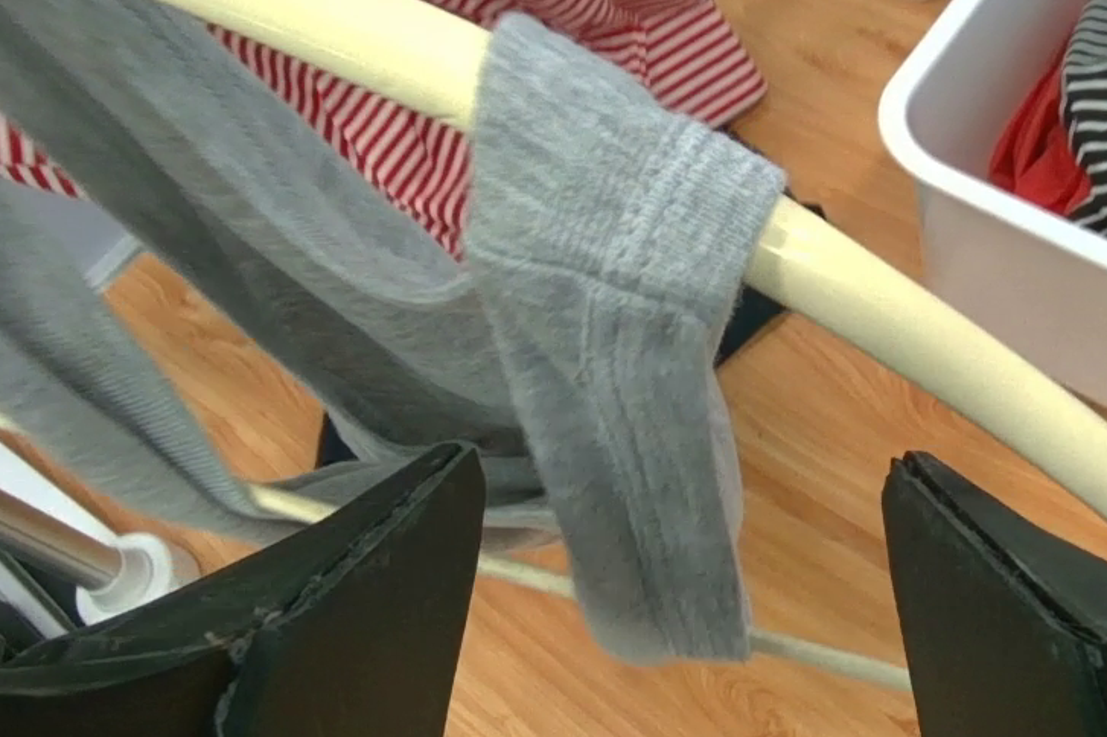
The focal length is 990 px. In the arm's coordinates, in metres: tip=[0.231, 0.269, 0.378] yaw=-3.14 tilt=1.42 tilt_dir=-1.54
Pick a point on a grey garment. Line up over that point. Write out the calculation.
Grey garment: pixel (529, 352)
Going straight down, the gripper lands at: (677, 472)
Error right in the image: about -0.011 m
Error up in the image: about -0.001 m
Image right, in the arm's axes = (cos(yaw), sin(yaw)) = (cos(-3.14), sin(-3.14)) = (-1.000, -0.002)
Image up, in the arm's axes = (-sin(yaw), cos(yaw)) = (0.002, -1.000)
Move = error right * image right + error up * image up = -0.011 * (-1.000, -0.002) + (-0.001) * (0.002, -1.000) = (0.011, 0.001) m
New position = tip + move = (0.231, 0.269) + (0.011, 0.001) = (0.242, 0.270) m
Length of the move = sqrt(0.011^2 + 0.001^2) = 0.011 m
Lined up to begin with (within 0.02 m)? 0.011 < 0.02, so yes
